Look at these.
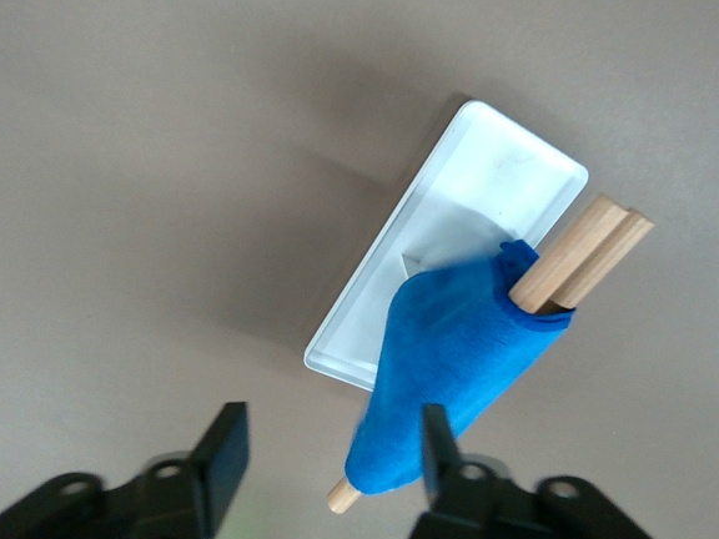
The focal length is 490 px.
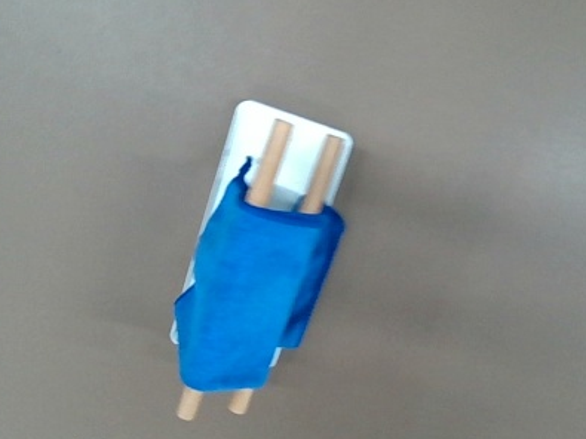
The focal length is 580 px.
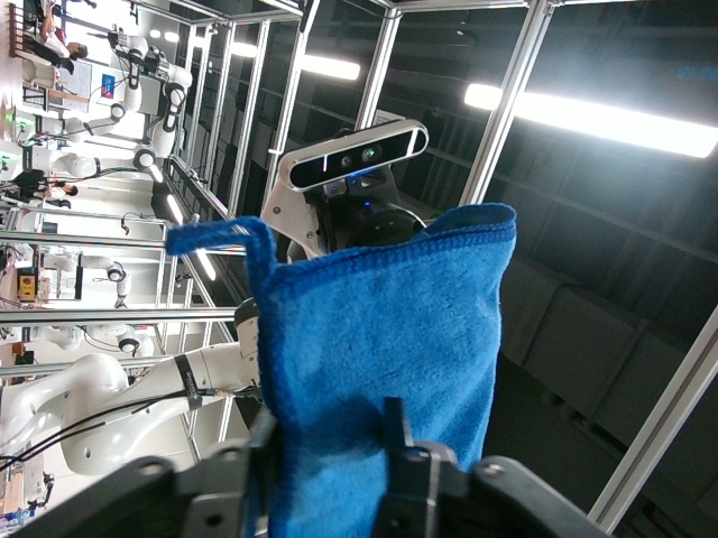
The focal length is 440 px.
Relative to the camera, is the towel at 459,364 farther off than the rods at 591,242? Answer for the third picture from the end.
Yes
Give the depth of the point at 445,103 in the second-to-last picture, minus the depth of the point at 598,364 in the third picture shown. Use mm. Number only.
-1658
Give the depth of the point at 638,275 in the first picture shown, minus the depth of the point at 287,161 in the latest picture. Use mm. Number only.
80
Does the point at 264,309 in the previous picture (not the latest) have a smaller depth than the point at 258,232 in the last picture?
No
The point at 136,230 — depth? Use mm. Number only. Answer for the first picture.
337
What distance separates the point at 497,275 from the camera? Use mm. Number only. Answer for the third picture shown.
201
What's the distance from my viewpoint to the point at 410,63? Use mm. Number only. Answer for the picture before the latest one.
528
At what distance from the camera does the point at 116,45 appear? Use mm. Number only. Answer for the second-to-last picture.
510
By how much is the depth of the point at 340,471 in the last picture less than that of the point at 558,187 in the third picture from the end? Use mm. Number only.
190
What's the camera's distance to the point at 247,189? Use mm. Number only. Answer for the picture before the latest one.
427
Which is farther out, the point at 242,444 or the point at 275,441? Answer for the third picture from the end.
point at 275,441
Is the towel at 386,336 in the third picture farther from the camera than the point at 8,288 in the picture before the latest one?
No
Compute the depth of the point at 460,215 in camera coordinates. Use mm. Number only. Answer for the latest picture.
210
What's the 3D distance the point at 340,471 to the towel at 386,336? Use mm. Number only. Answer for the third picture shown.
49
